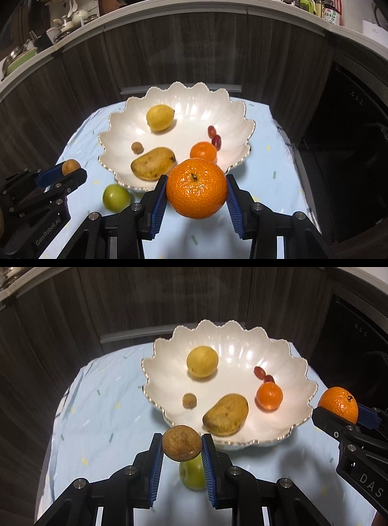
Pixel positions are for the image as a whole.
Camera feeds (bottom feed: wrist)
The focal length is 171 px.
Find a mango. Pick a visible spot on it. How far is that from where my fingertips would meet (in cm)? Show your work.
Where the fingertips would meet: pixel (181, 439), depth ≈ 13.1 cm
Mango: pixel (226, 415), depth ≈ 21.7 cm
Forward = object depth - fingertip depth = 21.7 - 13.1 = 8.6 cm
Right of the fingertips ≈ 5.8 cm
Down from the fingertips ≈ -0.9 cm
Total distance = √(forward² + right² + down²) = √(8.6² + 5.8² + (-0.9)²) = 10.4 cm
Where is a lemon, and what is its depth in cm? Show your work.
Location: (201, 361)
Edges: (202, 346), (202, 379)
Apparent size = 379 - 346 = 33 px
Physical size ≈ 5.9 cm
Depth = focal length · physical size / apparent size = 171 · 5.9 / 33 = 30.6 cm
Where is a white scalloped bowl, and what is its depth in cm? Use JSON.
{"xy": [289, 372], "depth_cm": 27.1}
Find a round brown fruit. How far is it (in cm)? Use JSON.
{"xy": [181, 443], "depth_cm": 10.6}
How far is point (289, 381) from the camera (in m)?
0.27
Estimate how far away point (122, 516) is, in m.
0.05
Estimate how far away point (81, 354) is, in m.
0.64
